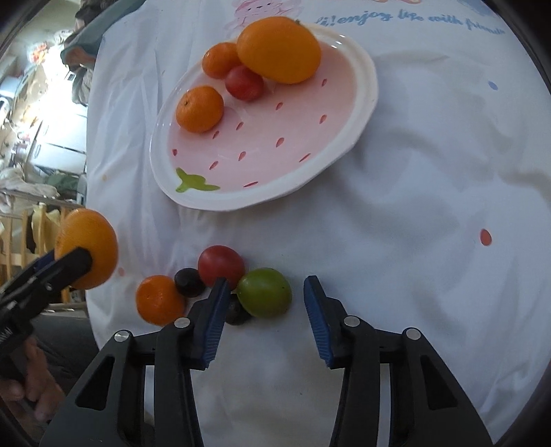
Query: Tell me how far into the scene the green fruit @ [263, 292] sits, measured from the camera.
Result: 11.3 centimetres
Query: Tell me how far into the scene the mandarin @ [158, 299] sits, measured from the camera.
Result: 14.1 centimetres
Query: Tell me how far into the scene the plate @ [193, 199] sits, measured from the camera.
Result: 13.5 centimetres
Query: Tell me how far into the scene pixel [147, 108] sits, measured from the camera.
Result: 20.7 centimetres
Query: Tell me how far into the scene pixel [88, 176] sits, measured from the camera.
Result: 26.4 centimetres
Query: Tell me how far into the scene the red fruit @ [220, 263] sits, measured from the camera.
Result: 13.1 centimetres
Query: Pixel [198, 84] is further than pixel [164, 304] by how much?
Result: 3.5 centimetres
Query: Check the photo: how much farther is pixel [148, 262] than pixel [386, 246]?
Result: 7.5 centimetres
